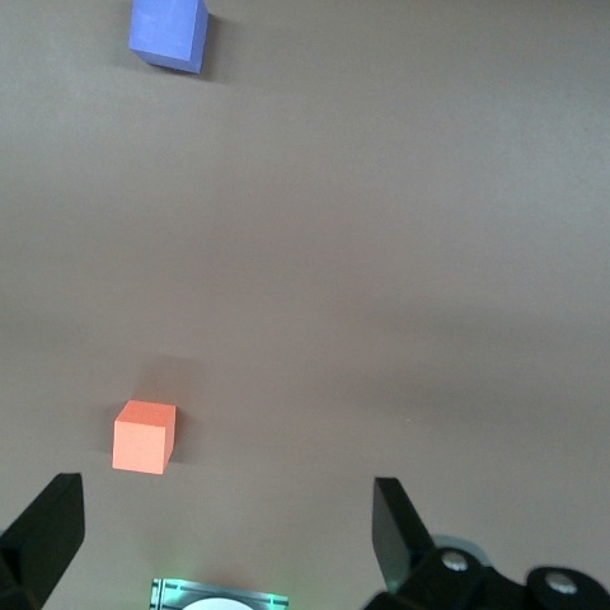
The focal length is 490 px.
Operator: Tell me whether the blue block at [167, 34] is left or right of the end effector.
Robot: left
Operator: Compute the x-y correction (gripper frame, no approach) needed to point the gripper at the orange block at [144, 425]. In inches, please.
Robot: left: 4.9 inches and down: 4.9 inches
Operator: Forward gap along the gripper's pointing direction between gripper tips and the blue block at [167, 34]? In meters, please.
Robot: 0.331 meters
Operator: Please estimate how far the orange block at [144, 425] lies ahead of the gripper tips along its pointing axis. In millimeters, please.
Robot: 395 millimeters
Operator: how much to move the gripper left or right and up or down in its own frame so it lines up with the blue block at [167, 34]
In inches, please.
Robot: left: 3.1 inches and up: 11.0 inches
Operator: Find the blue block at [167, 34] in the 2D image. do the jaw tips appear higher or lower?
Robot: lower
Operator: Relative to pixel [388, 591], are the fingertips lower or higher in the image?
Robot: higher
